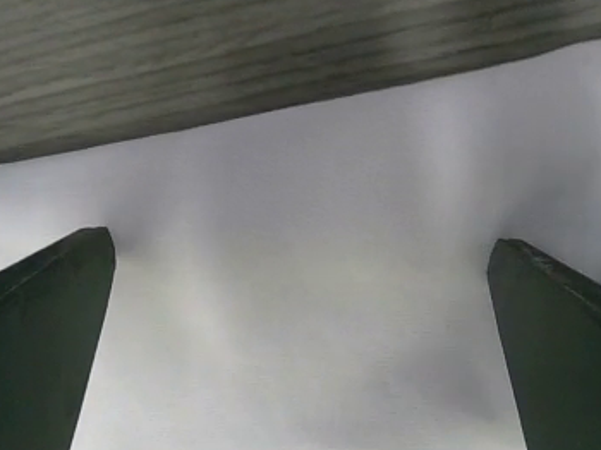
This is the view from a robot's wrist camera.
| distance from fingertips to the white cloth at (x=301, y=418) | 5.0 cm. |
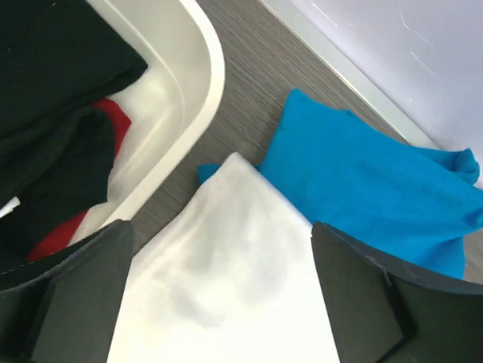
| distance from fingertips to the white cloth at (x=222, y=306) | 11.1 cm. |
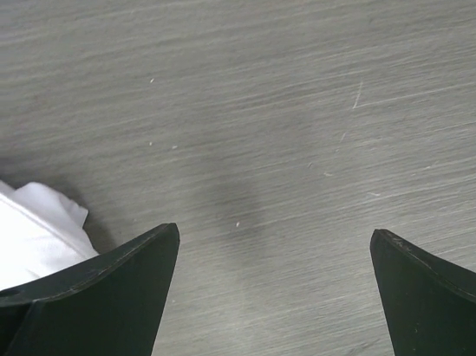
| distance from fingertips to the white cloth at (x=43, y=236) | 23.5 cm. |
